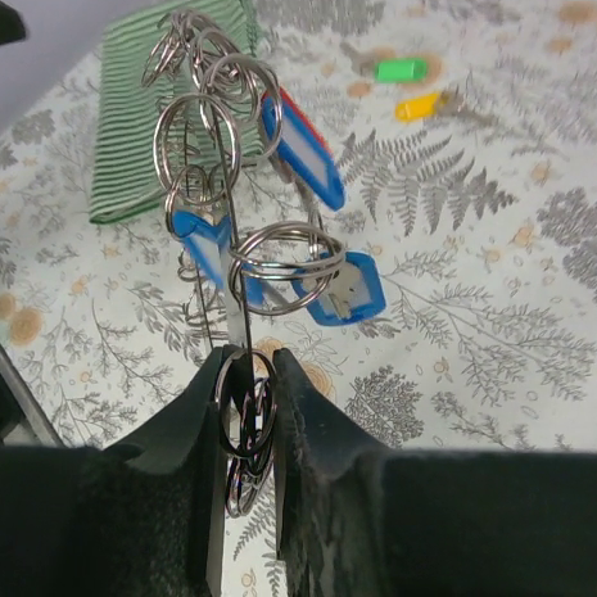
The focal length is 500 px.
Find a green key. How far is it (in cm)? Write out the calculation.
Pixel: (389, 71)
Edge pixels: (375, 70), (426, 70)
Size in the image = 426 - 375 = 51 px
Real size ~ 4.7 cm
Depth = focal length * real size / size in the image = 500 * 4.7 / 51 = 46.1 cm
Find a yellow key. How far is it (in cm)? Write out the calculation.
Pixel: (419, 108)
Edge pixels: (395, 114), (442, 101)
Size in the image = sqrt((442 - 395)**2 + (114 - 101)**2) = 49 px
Real size ~ 4.2 cm
Depth = focal length * real size / size in the image = 500 * 4.2 / 49 = 42.9 cm
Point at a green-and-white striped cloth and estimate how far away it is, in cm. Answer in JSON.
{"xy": [125, 180], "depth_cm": 50.7}
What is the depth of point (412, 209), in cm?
41.6
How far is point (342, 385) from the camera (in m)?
0.38
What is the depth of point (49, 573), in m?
0.03
